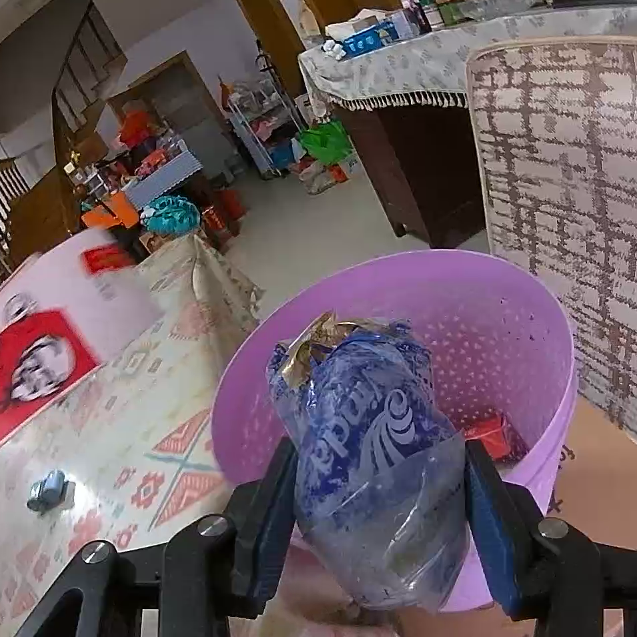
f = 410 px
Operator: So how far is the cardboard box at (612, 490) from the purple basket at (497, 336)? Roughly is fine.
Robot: 214 mm
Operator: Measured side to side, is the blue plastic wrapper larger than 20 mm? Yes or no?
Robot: Yes
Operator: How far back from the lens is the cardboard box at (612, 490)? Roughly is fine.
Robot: 339 mm
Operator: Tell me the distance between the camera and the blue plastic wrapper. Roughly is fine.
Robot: 92 mm
